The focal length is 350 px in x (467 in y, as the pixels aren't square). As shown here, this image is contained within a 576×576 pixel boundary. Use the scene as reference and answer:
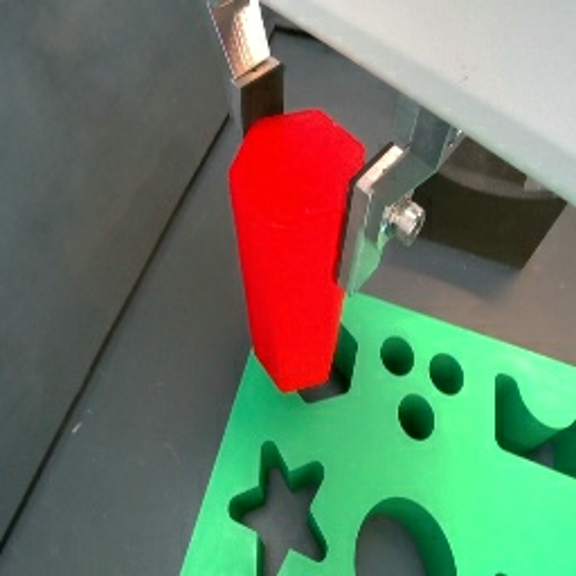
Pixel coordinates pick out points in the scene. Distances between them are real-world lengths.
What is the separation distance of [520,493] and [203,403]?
211 millimetres

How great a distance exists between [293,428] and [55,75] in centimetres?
28.5

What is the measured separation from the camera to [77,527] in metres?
0.240

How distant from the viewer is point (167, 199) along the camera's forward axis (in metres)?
0.347

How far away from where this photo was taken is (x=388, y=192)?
0.104 metres

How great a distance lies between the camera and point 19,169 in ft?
0.860

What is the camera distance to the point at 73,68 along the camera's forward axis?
0.297 metres

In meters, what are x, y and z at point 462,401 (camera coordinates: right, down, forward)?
(0.113, 0.052, 0.217)

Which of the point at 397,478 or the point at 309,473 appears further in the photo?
the point at 309,473

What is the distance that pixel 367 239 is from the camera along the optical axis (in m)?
0.112

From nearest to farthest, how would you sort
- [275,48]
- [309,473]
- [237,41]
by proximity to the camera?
[237,41] < [309,473] < [275,48]

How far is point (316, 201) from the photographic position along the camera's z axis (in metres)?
0.116

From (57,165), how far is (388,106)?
0.351 metres

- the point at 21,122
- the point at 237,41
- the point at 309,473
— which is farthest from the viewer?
the point at 21,122

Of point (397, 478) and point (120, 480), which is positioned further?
point (120, 480)

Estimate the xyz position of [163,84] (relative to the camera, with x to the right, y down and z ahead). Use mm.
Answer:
(-120, -157, 356)

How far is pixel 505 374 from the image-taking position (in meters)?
0.225

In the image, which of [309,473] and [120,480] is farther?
[120,480]

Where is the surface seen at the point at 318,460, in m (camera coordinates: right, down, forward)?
(0.022, 0.075, 0.206)

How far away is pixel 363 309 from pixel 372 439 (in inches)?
2.70

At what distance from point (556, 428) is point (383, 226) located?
185 mm

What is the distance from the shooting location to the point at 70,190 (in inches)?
11.25

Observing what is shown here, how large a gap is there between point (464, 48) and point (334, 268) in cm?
7.5
